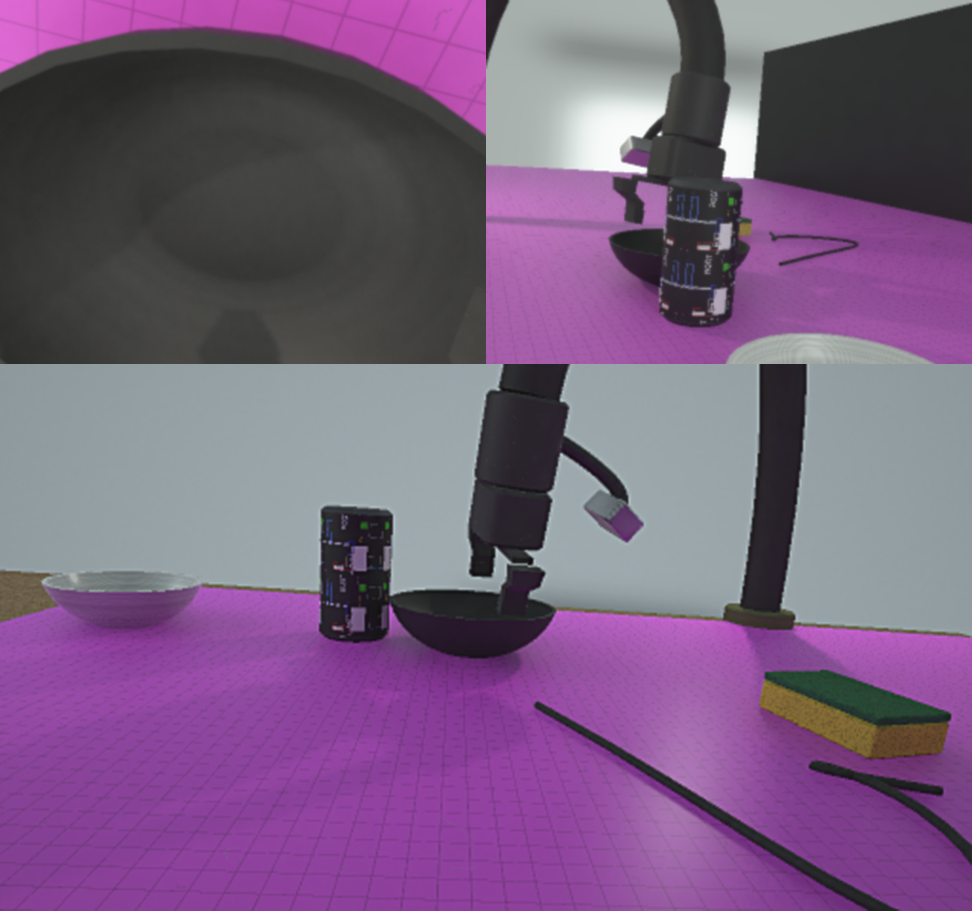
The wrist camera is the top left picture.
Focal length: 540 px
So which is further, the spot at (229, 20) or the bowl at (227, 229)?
bowl at (227, 229)
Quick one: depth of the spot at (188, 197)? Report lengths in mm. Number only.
163
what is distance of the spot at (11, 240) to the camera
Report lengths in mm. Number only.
157
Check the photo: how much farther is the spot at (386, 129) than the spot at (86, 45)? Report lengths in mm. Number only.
38
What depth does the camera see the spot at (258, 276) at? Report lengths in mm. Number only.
183
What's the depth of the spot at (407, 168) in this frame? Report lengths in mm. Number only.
136
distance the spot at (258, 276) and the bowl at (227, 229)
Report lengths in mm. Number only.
23
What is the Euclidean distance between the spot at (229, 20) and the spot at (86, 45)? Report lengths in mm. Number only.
49
